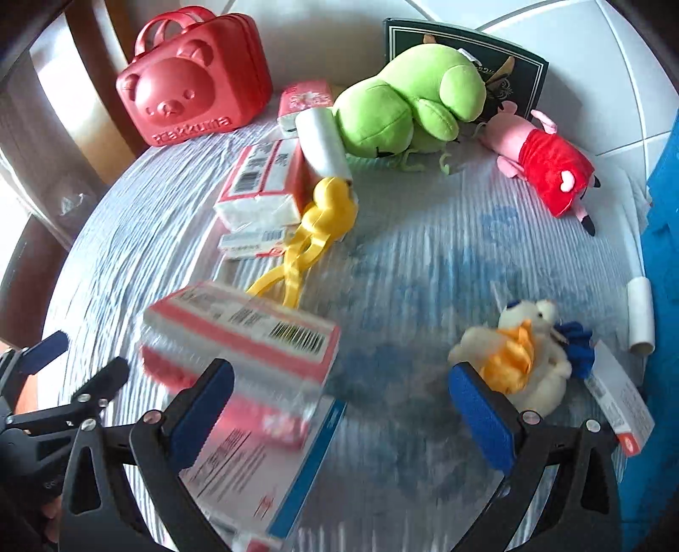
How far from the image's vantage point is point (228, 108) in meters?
0.337

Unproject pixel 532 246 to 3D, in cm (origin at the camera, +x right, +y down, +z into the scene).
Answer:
(22.0, -4.7, 23.6)

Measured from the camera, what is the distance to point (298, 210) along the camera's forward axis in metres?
0.247

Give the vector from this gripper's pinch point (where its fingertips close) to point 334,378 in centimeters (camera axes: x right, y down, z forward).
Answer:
(-0.5, 3.7, 7.2)

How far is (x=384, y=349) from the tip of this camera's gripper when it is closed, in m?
0.088

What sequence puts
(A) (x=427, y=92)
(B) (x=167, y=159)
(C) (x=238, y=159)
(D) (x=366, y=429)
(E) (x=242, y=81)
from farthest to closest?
(B) (x=167, y=159) → (E) (x=242, y=81) → (C) (x=238, y=159) → (A) (x=427, y=92) → (D) (x=366, y=429)

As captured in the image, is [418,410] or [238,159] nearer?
[418,410]

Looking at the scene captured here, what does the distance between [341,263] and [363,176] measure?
0.129 metres

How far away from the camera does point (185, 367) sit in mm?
125

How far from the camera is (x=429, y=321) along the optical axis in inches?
8.44

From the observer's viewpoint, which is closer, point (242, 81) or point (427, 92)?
point (427, 92)

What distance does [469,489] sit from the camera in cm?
14.5

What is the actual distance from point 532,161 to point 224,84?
46.9 cm

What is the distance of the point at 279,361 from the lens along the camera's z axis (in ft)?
0.451

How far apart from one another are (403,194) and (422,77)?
0.146 metres

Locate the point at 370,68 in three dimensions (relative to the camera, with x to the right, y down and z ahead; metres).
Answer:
(0.065, -0.458, 0.399)

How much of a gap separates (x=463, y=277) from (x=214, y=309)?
0.214 metres

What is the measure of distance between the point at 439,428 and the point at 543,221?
27.9cm

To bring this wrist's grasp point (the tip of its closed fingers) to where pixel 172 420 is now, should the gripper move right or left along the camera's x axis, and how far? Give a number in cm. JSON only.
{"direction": "left", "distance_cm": 5.6}

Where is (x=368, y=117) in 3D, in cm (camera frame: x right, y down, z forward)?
(3.1, -18.1, 23.5)

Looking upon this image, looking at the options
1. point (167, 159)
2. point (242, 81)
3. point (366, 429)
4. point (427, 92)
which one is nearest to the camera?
point (366, 429)

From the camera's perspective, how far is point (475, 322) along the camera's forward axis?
0.684 feet

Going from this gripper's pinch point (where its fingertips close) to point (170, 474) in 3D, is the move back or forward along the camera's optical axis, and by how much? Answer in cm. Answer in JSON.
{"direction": "back", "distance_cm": 8.5}

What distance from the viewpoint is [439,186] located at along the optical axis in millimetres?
284

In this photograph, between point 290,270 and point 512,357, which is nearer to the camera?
point 512,357

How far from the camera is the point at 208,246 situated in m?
0.273

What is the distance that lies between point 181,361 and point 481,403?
0.489 ft
